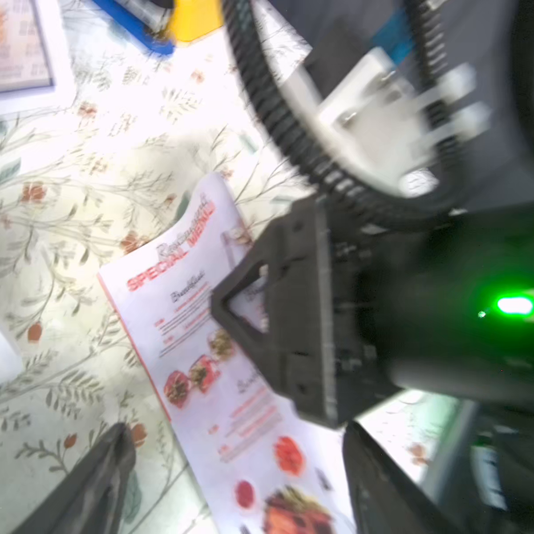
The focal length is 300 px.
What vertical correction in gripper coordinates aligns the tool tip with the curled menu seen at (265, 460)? Shift 0.10 m down.
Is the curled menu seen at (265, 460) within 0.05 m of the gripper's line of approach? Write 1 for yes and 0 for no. 0
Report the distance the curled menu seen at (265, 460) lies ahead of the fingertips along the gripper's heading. That'd be 0.05 m.
